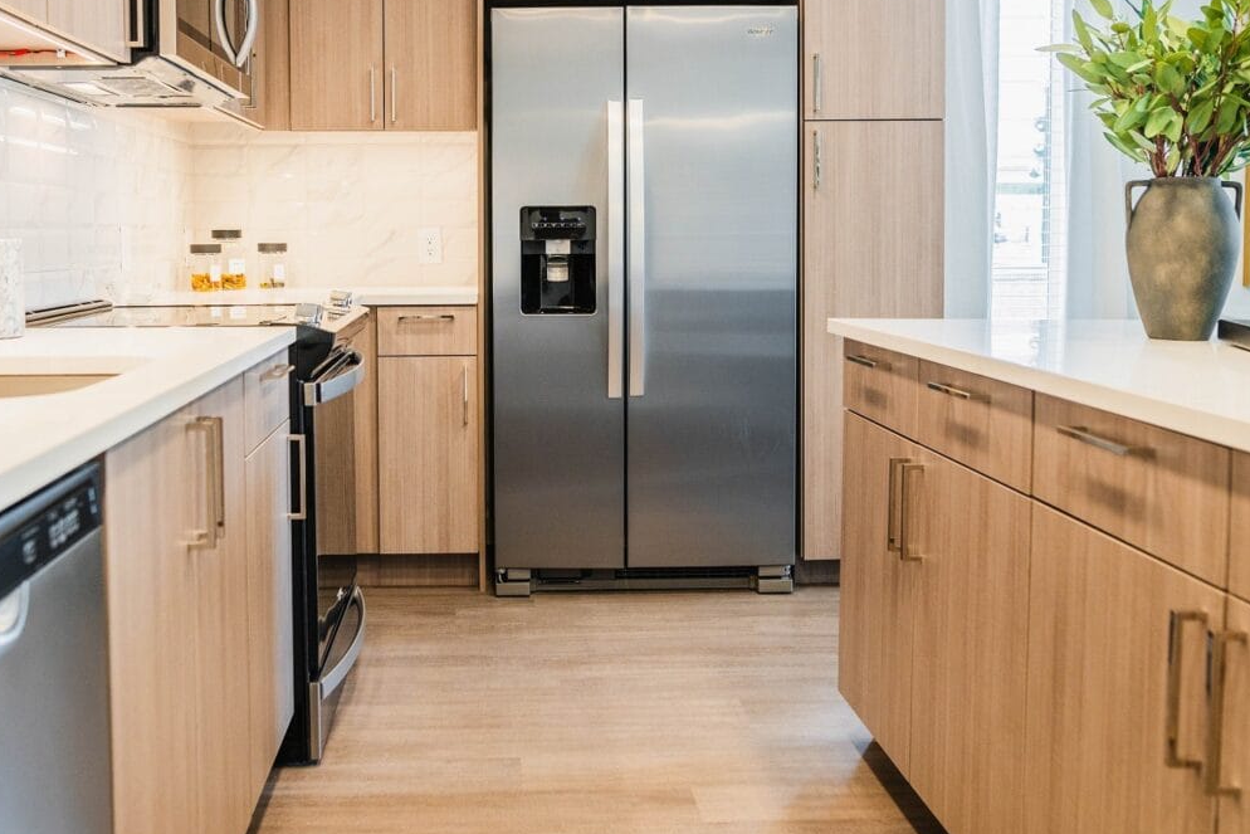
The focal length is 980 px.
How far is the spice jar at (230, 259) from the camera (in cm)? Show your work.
Edge pixels: (226, 228), (233, 290)
True size ≈ 22.3 cm
Apparent size = √((233 - 226)² + (290 - 228)²) = 62 px
Depth = focal length × true size / apparent size = 980 × 22.3 / 62 = 352.5 cm
